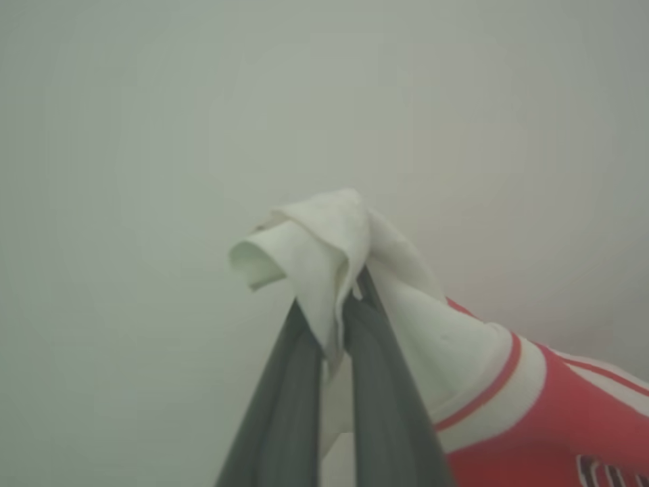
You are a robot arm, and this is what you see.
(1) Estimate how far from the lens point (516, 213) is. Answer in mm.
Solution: 284 millimeters, roughly.
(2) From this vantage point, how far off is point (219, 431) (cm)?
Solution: It's roughly 34.6 centimeters from the lens.
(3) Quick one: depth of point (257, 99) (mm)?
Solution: It's roughly 262 millimeters from the lens.
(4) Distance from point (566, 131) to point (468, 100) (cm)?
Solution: It's about 9.6 centimeters.
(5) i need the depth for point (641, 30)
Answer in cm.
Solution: The camera is 24.6 centimeters from point (641, 30).
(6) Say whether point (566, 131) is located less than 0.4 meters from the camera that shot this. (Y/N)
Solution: Y
